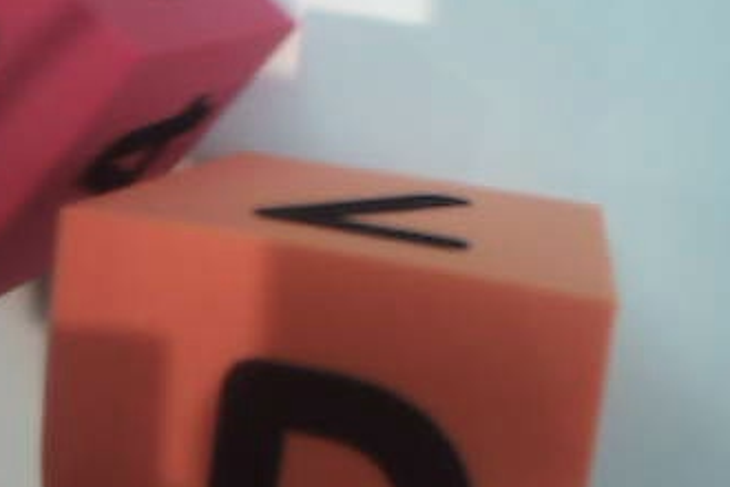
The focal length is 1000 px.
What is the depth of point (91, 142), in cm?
12.3
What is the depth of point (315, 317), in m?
0.09
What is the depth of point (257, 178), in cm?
13.1
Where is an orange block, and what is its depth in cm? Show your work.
Pixel: (324, 375)
Opposite edges: (47, 409), (598, 409)
Span in pixels = 598 - 47 = 551 px
Actual span ≈ 5.0 cm
Depth = focal length × actual span / span in pixels = 1000 × 5.0 / 551 = 9.1 cm
